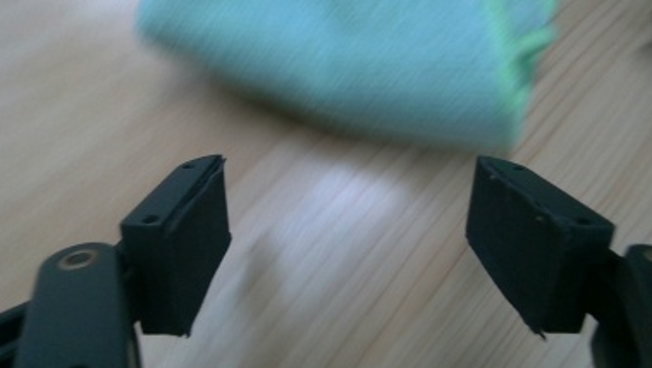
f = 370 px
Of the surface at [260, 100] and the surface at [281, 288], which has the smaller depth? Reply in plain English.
The surface at [281, 288] is nearer the lens.
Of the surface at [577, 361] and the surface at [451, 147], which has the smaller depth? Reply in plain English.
The surface at [577, 361] is nearer the lens.
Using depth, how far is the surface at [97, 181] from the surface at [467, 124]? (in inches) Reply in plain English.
Looks like 5.3 inches.
